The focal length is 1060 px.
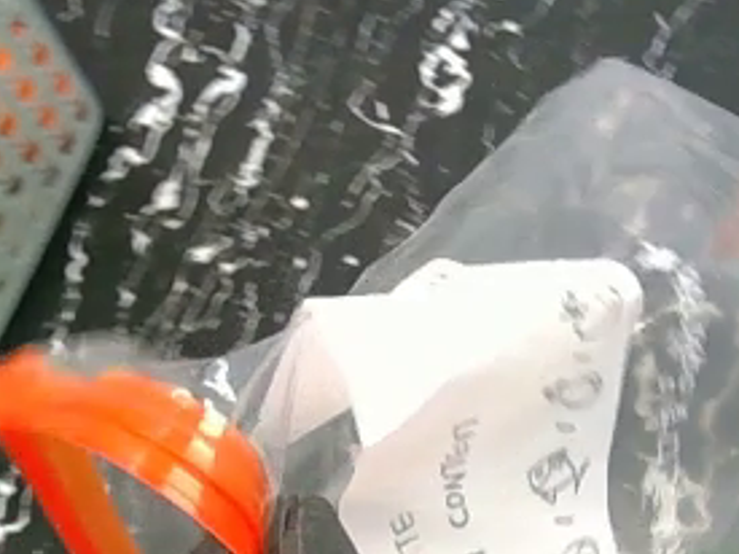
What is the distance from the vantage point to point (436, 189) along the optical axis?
0.521 meters

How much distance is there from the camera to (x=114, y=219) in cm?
58.0

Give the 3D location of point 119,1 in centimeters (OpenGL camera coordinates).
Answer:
(-15.5, 16.9, -67.0)

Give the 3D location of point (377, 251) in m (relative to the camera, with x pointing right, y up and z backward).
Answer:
(0.003, 0.011, -0.514)

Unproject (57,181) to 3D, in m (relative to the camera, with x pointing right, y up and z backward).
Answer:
(-0.168, 0.051, -0.573)

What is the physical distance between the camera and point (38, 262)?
1.904 ft

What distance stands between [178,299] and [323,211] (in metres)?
0.086

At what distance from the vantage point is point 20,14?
1.728ft

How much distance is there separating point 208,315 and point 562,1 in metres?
0.240

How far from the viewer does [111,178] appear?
0.596 m

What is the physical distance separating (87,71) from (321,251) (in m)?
0.220

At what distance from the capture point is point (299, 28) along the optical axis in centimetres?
60.7

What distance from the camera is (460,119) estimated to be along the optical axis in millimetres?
539

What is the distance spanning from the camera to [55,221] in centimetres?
57.7

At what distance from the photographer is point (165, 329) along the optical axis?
53.0 cm

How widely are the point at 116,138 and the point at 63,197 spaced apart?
0.053m
